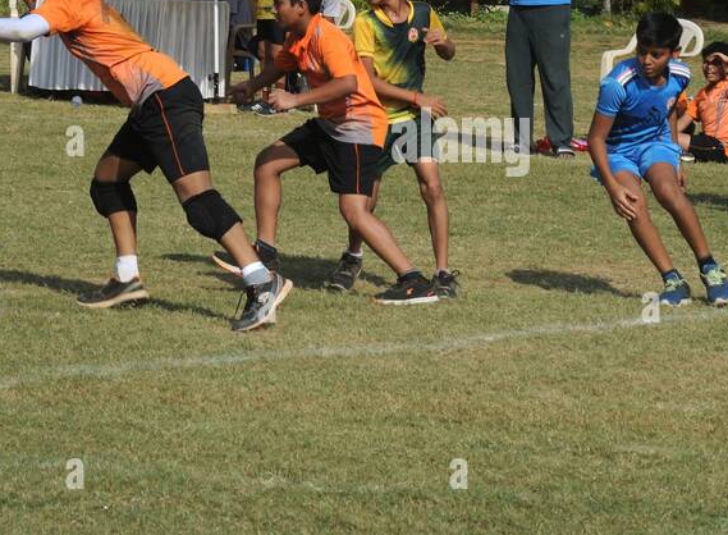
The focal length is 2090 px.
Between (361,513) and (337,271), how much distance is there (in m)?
4.14

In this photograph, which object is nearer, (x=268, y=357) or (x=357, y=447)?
(x=357, y=447)

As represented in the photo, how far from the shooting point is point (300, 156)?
10.4 meters

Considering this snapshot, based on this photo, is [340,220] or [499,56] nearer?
[340,220]

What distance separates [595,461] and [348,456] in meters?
0.87

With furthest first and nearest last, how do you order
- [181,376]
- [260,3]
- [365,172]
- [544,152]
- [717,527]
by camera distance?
[260,3], [544,152], [365,172], [181,376], [717,527]

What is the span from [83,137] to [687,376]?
8.44m

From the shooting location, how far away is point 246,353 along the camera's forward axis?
899 cm

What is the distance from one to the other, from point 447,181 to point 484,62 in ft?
31.2

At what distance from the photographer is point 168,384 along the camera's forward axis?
839cm

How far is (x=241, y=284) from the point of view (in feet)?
34.4

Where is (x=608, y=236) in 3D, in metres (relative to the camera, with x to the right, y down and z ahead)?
(1.45, -0.19, 12.40)

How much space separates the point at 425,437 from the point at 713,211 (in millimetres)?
6201

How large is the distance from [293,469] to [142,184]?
706 centimetres

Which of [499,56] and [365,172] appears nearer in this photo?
[365,172]

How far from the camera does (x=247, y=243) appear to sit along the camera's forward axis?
936 centimetres

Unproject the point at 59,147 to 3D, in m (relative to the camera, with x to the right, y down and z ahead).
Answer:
(-2.27, -0.89, 15.69)

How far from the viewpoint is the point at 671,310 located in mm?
10195

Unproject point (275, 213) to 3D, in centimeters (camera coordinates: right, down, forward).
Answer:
(-43, -27, 1027)

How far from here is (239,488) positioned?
697 centimetres

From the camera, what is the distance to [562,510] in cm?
681

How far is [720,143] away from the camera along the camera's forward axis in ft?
52.7

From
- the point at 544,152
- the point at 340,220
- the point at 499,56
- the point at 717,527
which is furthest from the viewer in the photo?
the point at 499,56
